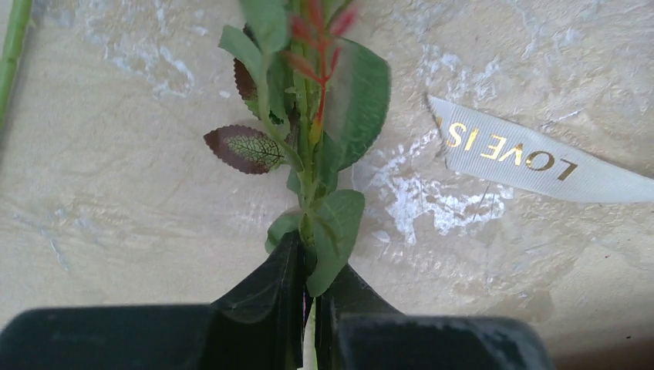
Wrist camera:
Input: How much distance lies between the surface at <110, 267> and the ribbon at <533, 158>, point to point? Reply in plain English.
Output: Measured in 3D, the distance from the surface at <110, 267> to the ribbon at <533, 158> is 202 millimeters.
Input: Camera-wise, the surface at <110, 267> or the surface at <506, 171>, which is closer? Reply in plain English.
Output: Out of the surface at <110, 267> and the surface at <506, 171>, closest to the camera is the surface at <506, 171>.
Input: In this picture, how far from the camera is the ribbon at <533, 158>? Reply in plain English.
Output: The ribbon at <533, 158> lies at roughly 134 millimeters from the camera.
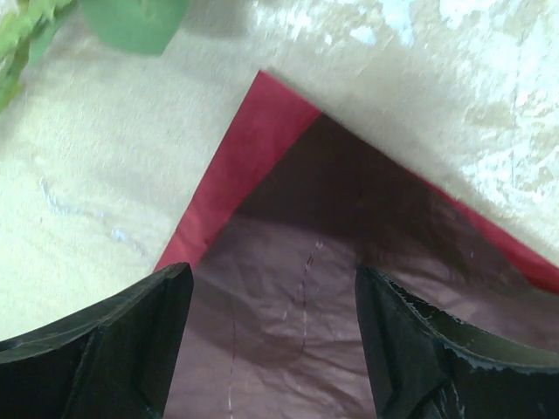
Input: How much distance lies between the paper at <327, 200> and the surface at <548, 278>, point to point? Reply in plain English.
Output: Measured in 3D, the distance from the paper at <327, 200> to the surface at <548, 278> is 94 millimeters.
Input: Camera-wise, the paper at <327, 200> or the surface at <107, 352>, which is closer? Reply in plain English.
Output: Out of the paper at <327, 200> and the surface at <107, 352>, closest to the camera is the surface at <107, 352>.
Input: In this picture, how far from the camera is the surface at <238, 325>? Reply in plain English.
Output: The surface at <238, 325> lies at roughly 188 millimeters from the camera.
